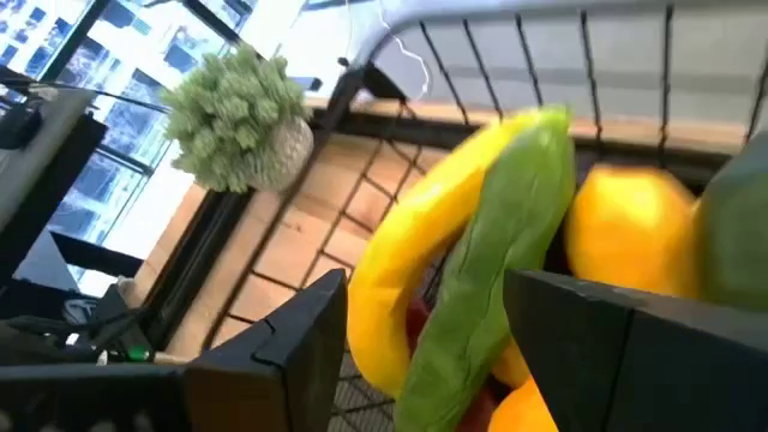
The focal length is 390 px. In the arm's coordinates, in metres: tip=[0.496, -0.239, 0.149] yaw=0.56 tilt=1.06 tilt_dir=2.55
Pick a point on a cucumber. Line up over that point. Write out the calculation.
Cucumber: at (492, 259)
Going straight down, the gripper lands at: (572, 369)
Gap right in the picture ≈ 0.002 m
Gap up in the picture ≈ 0.024 m
Picture right, in the arm's axes = (cos(yaw), sin(yaw)) = (cos(0.56), sin(0.56)) = (0.847, 0.531)
Picture up, in the arm's axes = (-sin(yaw), cos(yaw)) = (-0.531, 0.847)
Move = gap right · picture right + gap up · picture up = 0.002 · (0.847, 0.531) + 0.024 · (-0.531, 0.847) = (-0.011, 0.021) m
New position = tip + move = (0.496, -0.239) + (-0.011, 0.021) = (0.485, -0.218) m
Distance to move = √((-0.011)² + 0.021²) = 0.024 m
Lined up before moving (within 0.02 m)? 0.024 ≥ 0.02, so no
